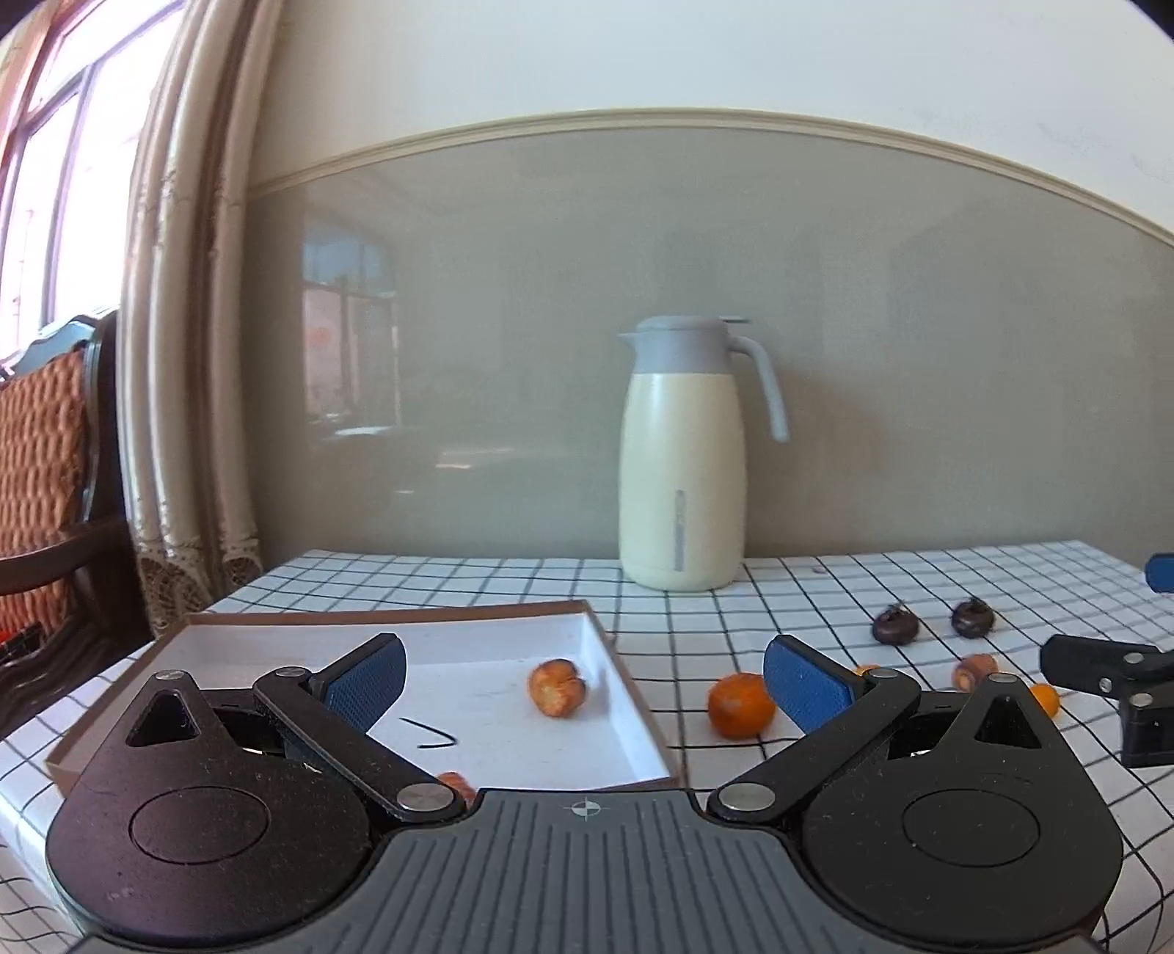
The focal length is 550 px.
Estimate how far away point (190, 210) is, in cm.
51.8
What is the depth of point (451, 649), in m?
0.397
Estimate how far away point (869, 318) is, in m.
0.593
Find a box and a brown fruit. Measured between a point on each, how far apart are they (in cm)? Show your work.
Box: pixel (615, 664), depth ≈ 32.2 cm
Brown fruit: pixel (558, 686), depth ≈ 32.5 cm
Gap in the image plane ≈ 3.8 cm
Depth gap = 32.5 - 32.2 = 0.3 cm
Total distance = sqrt(gap in the image plane^2 + depth gap^2) = sqrt(3.8^2 + 0.3^2) = 3.8 cm
